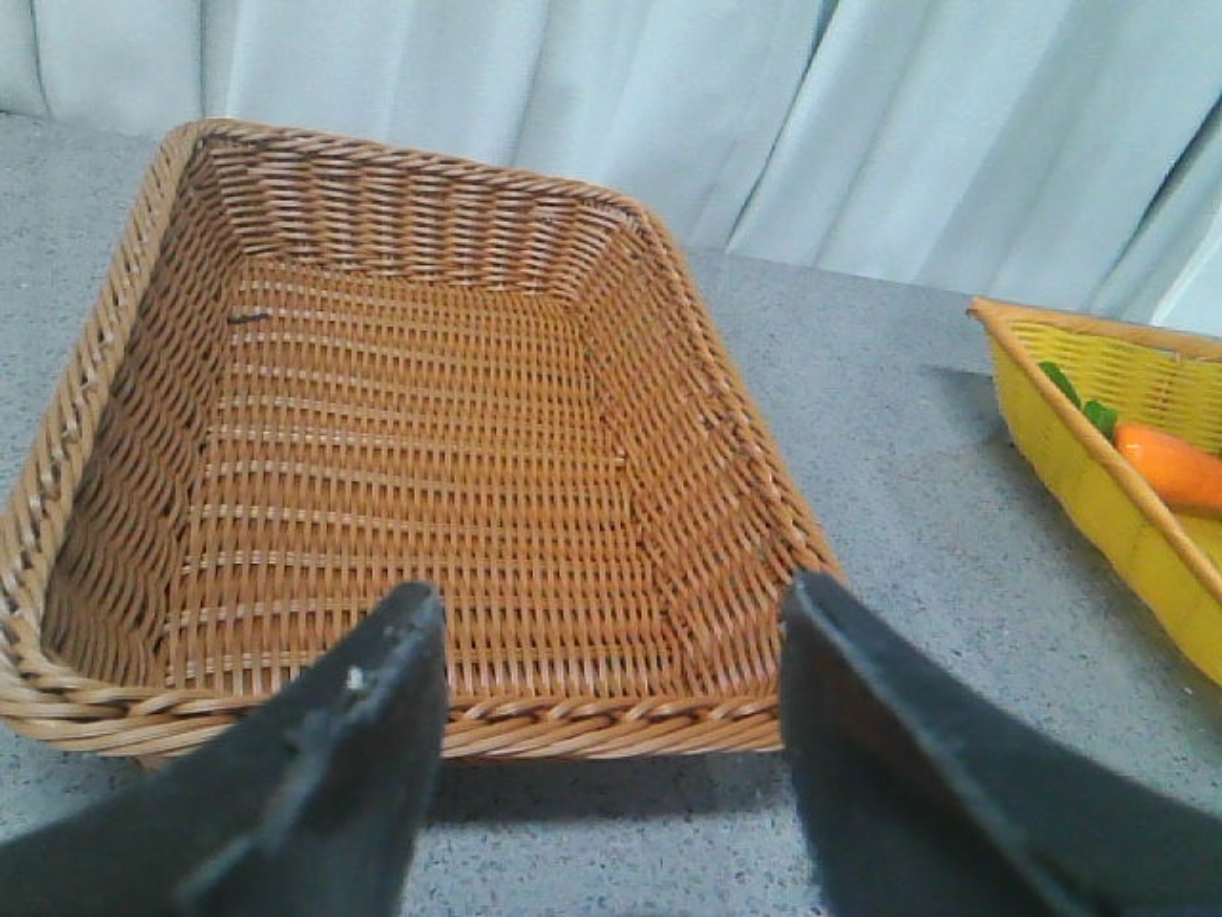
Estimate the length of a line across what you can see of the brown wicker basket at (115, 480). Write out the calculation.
Actual span ≈ 24.6 cm
Edge pixels: (35, 441), (770, 441)
Span in pixels = 770 - 35 = 735 px
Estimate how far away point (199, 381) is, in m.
0.368
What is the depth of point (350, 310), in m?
0.450
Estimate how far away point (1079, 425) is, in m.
0.468
